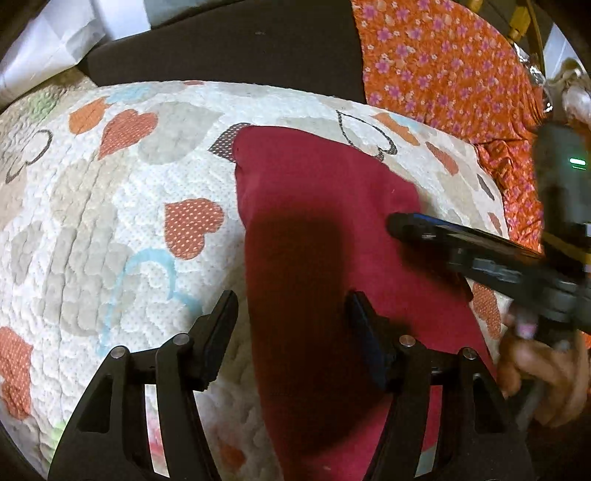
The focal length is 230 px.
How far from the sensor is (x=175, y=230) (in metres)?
0.18

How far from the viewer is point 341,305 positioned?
11.6cm

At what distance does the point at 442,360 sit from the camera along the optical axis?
6.2cm

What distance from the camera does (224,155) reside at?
233 mm

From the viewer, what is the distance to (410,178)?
297mm

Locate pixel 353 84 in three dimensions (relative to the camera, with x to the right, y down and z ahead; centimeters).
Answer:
(12.7, -33.1, 38.0)

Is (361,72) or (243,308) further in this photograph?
(361,72)

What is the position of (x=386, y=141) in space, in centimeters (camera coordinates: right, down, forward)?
(15.7, -16.8, 33.1)

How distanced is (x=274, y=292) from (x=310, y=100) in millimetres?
363

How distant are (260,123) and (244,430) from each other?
1.072 feet

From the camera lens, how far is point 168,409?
42 millimetres

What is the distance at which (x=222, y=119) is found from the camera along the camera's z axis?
0.850 feet

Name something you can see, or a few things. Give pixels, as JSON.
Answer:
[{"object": "orange flowered cloth", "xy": [450, 67]}, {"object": "dark red small garment", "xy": [317, 236]}]

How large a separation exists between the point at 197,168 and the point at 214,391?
20.6 centimetres

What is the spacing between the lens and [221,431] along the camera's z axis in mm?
108

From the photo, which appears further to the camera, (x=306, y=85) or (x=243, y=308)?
(x=306, y=85)

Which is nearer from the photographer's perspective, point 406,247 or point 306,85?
point 406,247

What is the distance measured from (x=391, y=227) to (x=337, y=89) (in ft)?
1.27
